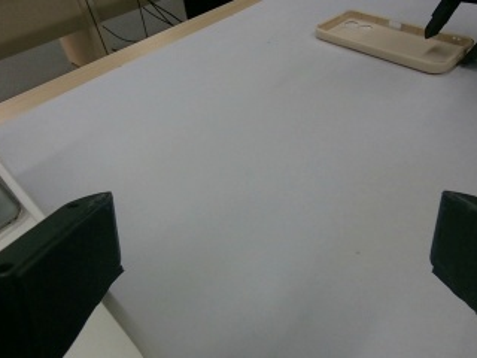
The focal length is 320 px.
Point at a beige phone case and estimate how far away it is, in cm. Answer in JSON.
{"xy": [386, 39], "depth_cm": 39.5}
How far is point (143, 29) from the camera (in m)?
2.052
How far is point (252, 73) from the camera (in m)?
0.369
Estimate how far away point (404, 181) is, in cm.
23.8
